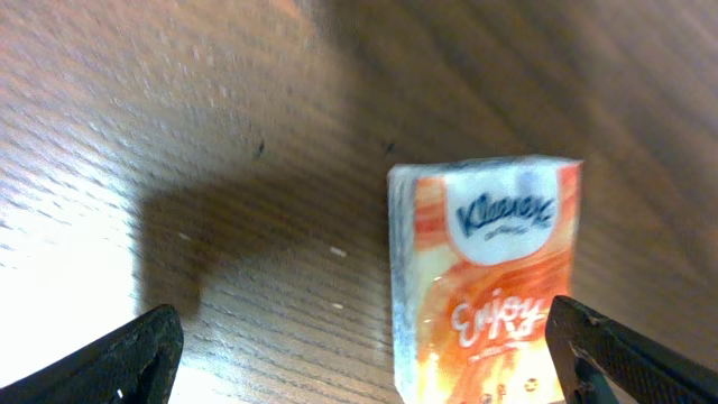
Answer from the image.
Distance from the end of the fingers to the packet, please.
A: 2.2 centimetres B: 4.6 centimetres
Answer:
B
